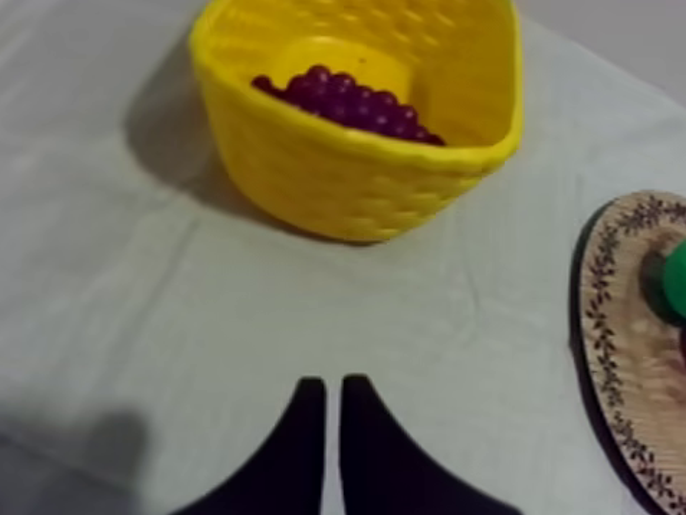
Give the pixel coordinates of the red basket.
no red basket in view
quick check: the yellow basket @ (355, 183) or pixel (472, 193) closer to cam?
the yellow basket @ (355, 183)
